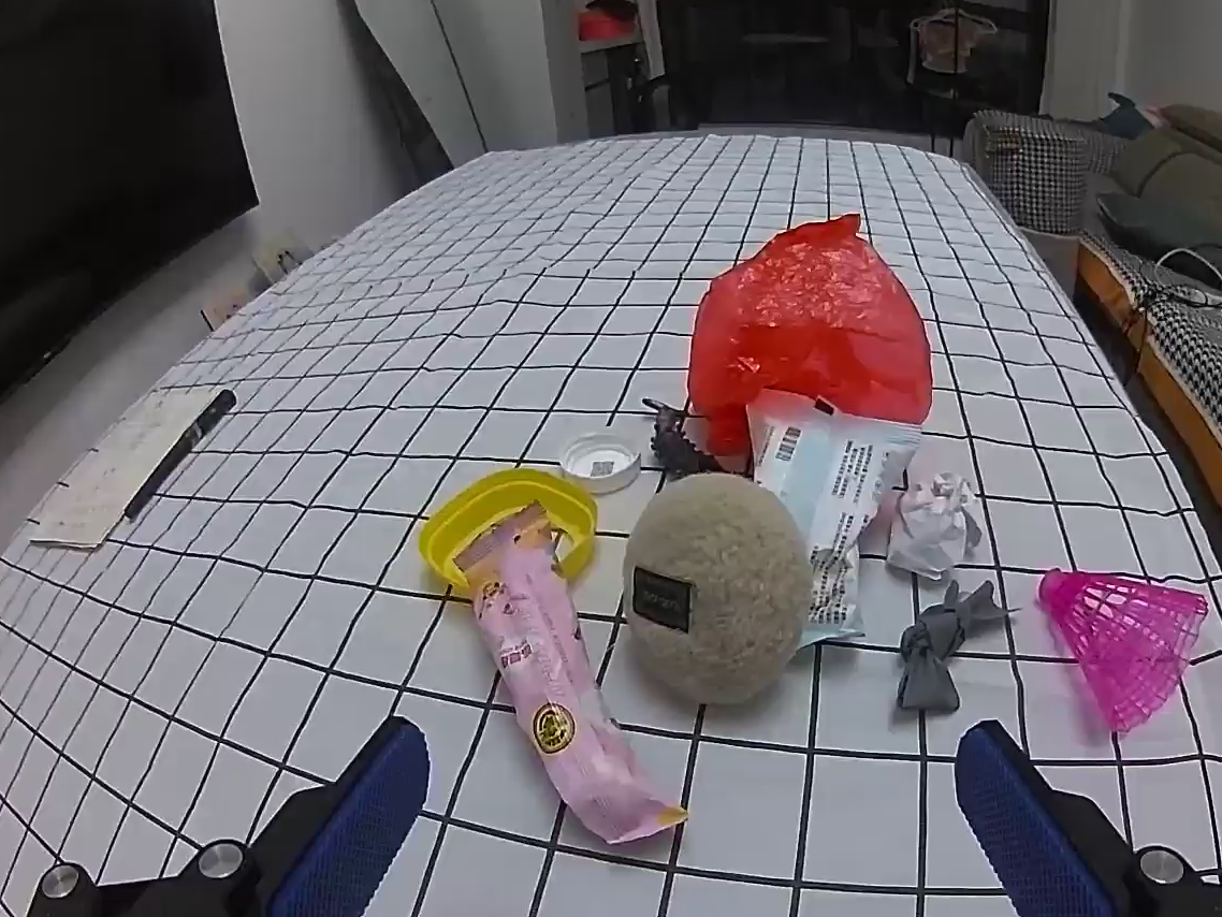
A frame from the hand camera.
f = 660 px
In this image, the depth of the fuzzy beige ball near (x=719, y=573) is roughly 0.197 m.
Between the grey bow near (x=940, y=632) and the fuzzy beige ball near (x=719, y=573), the distance is 0.089 m.
The estimated width of the fuzzy beige ball near (x=719, y=573) is 0.061 m.
